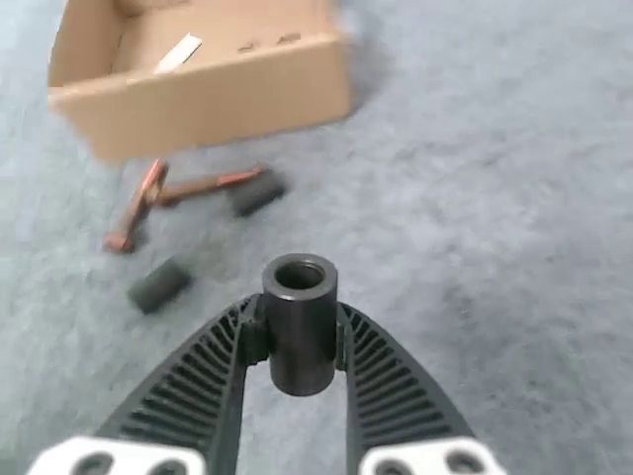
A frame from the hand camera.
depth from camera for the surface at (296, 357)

5 inches

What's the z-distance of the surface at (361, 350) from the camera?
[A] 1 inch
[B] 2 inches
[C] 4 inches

C

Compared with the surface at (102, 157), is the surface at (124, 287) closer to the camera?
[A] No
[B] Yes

B

